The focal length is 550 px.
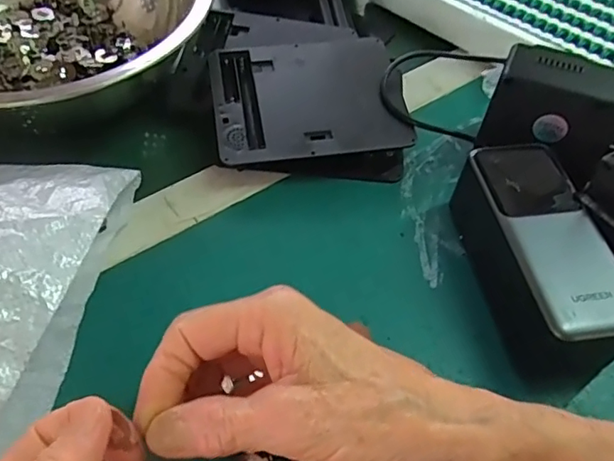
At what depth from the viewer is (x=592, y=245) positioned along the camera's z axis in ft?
0.987

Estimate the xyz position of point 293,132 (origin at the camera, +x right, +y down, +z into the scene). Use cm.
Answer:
(-1.0, -6.7, 38.0)

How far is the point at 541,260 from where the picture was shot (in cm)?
29.1

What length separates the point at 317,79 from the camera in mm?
409

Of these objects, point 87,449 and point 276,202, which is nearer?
point 87,449

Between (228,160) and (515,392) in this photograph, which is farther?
(228,160)

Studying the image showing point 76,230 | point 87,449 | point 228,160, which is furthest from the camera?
point 228,160

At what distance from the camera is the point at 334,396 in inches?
7.60

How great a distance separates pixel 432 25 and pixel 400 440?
413mm

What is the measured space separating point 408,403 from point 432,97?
31.5cm

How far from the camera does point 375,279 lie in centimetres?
33.8

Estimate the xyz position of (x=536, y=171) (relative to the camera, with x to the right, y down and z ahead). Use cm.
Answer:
(13.4, -3.4, 33.0)

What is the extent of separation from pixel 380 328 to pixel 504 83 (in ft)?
0.563

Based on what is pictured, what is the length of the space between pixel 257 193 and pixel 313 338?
0.611 feet

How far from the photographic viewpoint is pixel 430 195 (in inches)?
15.02

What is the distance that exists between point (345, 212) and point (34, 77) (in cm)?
26.6

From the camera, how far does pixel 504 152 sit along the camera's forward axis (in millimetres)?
340

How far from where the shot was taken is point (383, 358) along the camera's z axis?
0.679 ft

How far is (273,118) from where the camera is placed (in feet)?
1.257

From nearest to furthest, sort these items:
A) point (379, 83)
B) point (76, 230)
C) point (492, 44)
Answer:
point (76, 230) → point (379, 83) → point (492, 44)

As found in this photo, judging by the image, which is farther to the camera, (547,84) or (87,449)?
(547,84)

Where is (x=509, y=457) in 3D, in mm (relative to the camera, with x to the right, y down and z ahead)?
(73, 82, 200)

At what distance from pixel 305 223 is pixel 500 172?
0.405 feet
